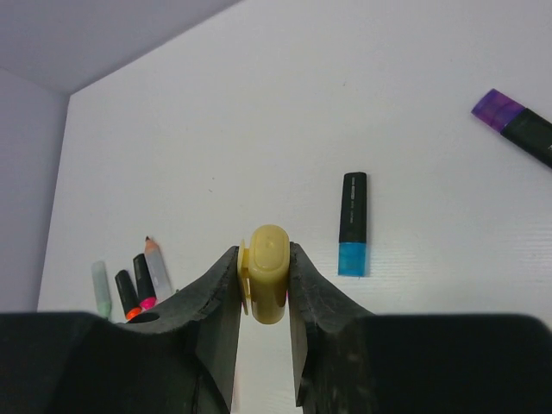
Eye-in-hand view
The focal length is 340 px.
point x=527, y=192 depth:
27.5 centimetres
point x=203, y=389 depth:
7.2 centimetres
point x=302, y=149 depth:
40.1 centimetres
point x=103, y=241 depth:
58.1 centimetres
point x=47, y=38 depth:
60.1 centimetres
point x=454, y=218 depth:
30.0 centimetres
